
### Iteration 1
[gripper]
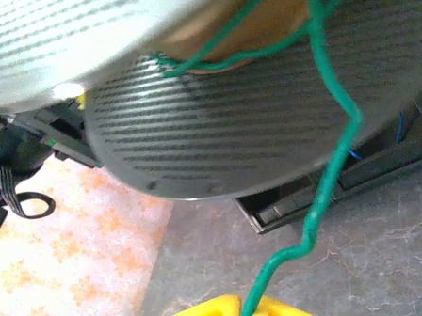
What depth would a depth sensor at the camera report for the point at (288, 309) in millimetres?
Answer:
79 millimetres
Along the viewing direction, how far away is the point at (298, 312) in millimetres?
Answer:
78 millimetres
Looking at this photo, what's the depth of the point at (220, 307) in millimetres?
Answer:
82 millimetres
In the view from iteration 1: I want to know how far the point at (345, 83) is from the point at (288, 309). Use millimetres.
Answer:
79 millimetres
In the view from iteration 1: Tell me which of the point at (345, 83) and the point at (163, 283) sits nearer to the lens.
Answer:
the point at (345, 83)

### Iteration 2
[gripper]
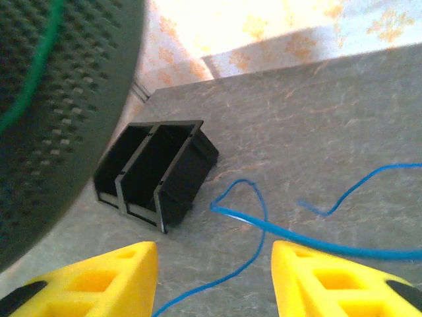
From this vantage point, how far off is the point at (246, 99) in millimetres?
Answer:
533 millimetres

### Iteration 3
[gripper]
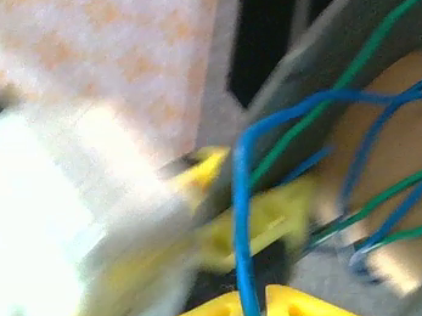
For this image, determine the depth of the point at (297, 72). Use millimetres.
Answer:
135 millimetres
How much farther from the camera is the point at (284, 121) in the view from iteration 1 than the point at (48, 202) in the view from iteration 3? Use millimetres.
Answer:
47 millimetres

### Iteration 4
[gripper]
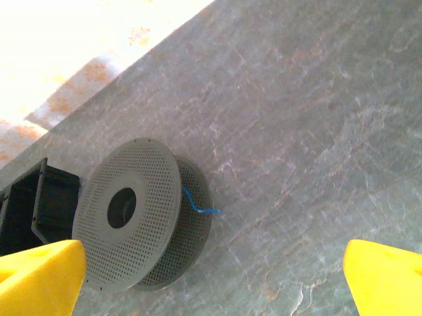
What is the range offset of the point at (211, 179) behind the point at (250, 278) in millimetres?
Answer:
78 millimetres
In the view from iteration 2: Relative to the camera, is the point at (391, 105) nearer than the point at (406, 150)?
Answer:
no
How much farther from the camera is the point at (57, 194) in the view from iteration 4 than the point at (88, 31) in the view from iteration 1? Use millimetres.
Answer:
392 millimetres
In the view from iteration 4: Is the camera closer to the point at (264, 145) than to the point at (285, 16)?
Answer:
yes
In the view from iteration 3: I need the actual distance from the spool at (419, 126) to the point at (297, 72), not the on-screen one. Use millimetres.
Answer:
60 millimetres
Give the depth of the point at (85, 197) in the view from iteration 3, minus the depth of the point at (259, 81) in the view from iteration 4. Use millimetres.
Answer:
-300 millimetres
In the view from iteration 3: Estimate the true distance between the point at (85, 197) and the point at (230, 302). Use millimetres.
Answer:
31 millimetres
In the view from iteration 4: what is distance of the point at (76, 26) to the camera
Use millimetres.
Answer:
520 millimetres
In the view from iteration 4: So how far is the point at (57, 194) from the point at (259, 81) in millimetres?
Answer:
410 millimetres
